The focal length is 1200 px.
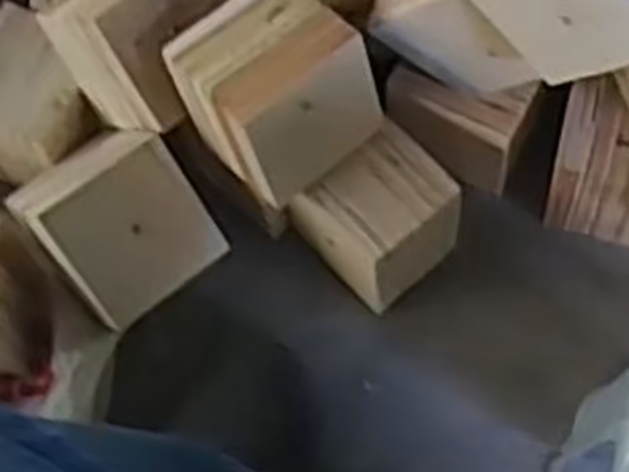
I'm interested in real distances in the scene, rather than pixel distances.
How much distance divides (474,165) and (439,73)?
0.119m

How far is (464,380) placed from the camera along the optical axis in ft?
2.815

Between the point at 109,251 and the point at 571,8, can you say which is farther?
the point at 109,251

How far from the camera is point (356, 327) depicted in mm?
872

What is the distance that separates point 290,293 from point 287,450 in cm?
12.9

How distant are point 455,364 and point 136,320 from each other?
227 millimetres

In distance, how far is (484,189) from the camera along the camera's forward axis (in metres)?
0.905

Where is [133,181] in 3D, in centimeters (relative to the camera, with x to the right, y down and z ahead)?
(-11.9, -3.5, 82.4)

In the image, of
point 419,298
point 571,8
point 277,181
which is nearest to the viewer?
point 571,8

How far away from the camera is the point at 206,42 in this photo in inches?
30.03

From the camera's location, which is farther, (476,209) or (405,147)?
(476,209)

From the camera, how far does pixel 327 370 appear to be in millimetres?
840

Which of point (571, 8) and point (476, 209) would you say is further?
point (476, 209)

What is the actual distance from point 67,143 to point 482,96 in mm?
295

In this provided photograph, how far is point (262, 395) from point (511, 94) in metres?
0.271

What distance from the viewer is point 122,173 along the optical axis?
82.1 cm

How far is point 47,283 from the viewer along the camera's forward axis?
0.884 metres

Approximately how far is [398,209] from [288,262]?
4.75 inches

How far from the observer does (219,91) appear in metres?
0.746

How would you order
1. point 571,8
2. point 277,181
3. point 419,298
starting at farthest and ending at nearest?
1. point 419,298
2. point 277,181
3. point 571,8

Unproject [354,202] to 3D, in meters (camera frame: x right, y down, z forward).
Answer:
(0.027, -0.022, 0.812)

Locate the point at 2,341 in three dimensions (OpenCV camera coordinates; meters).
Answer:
(-0.206, 0.071, 0.825)

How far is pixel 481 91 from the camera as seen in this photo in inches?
31.97
